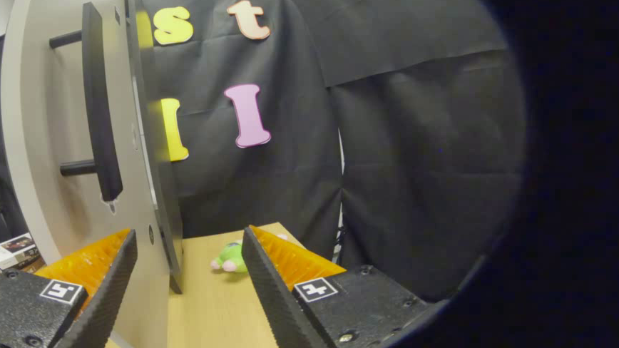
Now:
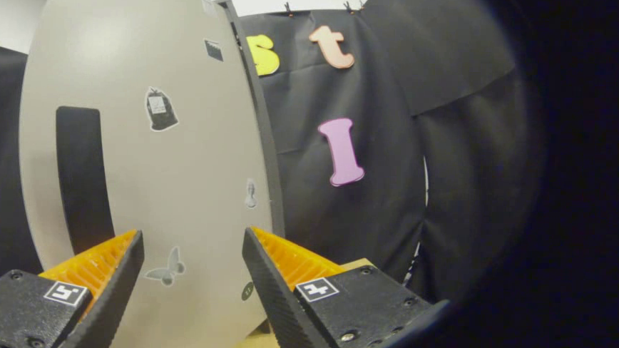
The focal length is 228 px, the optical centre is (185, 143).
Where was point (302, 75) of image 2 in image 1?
[214, 44]
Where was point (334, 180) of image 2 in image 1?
[239, 142]
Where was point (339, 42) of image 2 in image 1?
[258, 15]
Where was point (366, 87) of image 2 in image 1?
[279, 57]
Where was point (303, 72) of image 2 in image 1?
[215, 41]
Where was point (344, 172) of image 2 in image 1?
[249, 135]
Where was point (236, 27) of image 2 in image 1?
[129, 1]
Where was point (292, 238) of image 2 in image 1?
[202, 197]
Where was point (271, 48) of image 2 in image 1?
[187, 18]
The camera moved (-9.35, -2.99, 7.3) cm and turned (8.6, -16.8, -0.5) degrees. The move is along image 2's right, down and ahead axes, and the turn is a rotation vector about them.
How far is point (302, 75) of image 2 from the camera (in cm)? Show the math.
In image 1: (214, 44)
Lens distortion: too large to triangulate
Depth ≈ 83.3 cm
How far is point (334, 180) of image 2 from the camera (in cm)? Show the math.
In image 1: (239, 142)
Lens distortion: too large to triangulate
Depth ≈ 73.1 cm
